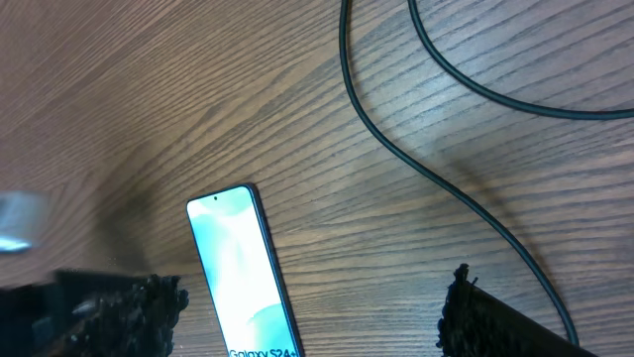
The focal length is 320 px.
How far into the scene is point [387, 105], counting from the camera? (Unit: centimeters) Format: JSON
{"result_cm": 21.6}
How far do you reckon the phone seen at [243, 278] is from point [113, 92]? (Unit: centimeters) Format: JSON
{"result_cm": 22.4}
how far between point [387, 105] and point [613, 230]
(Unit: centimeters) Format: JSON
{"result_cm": 14.6}
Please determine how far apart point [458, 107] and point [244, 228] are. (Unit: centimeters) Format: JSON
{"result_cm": 18.2}
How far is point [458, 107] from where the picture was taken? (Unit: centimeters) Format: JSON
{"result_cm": 20.0}
